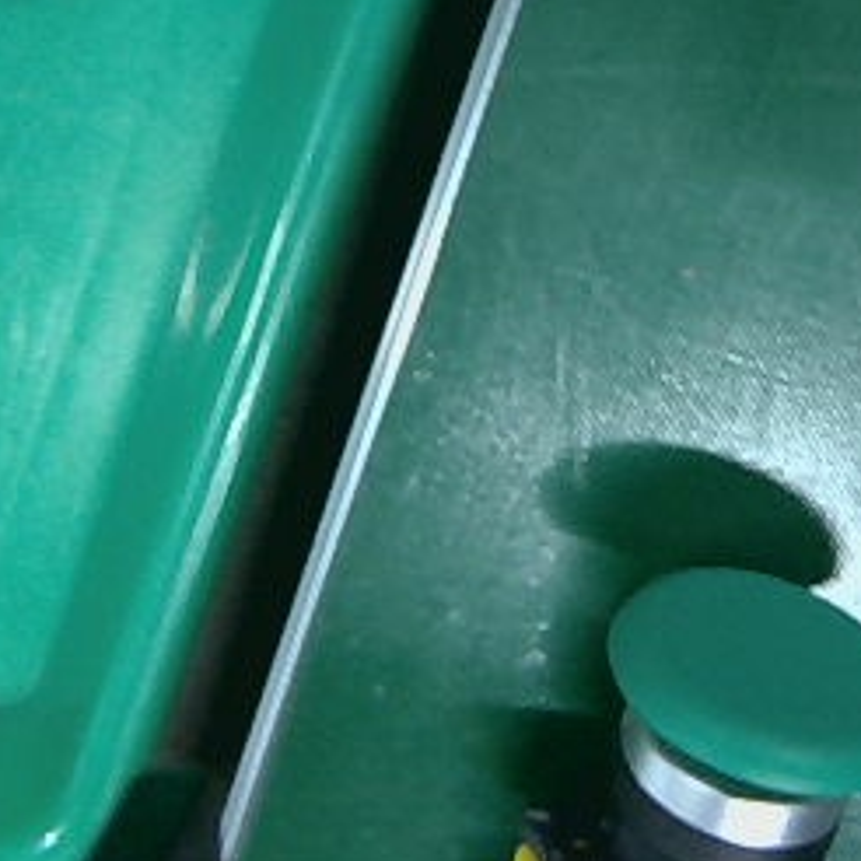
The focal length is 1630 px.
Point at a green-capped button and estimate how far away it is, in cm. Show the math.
Pixel: (754, 673)
Edges: (719, 775), (810, 593)
Span in the image = √((810 − 719)² + (775 − 593)²) = 203 px
Physical span ≈ 2.6 cm
Depth = focal length × physical span ÷ span in the image = 1630 × 2.6 ÷ 203 = 20.9 cm
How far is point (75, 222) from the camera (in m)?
0.257
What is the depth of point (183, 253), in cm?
26.0
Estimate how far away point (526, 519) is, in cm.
20.6
